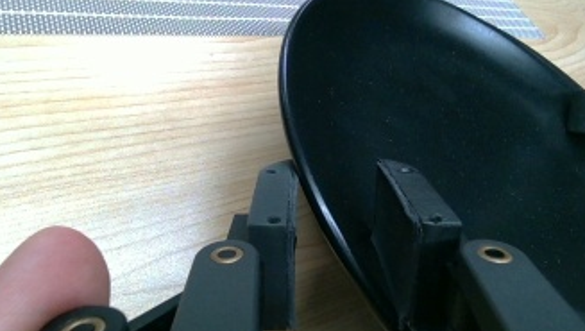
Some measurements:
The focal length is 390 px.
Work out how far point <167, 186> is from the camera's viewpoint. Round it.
Approximately 15 cm.

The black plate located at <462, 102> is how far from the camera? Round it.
Approximately 21 cm.

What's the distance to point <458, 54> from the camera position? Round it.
Approximately 22 cm.

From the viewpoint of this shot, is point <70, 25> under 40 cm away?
Yes.

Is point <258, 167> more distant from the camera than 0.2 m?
No.

